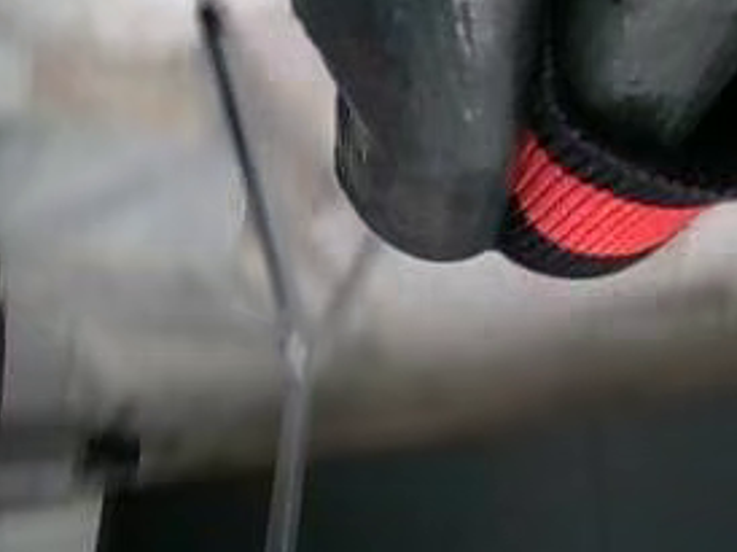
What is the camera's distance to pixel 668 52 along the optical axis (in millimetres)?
63

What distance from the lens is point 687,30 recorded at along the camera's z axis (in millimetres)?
64

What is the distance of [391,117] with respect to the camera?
0.069 metres

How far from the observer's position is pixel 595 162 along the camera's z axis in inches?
2.79

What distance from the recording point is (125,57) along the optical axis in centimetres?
120.1

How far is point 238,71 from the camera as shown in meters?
1.217
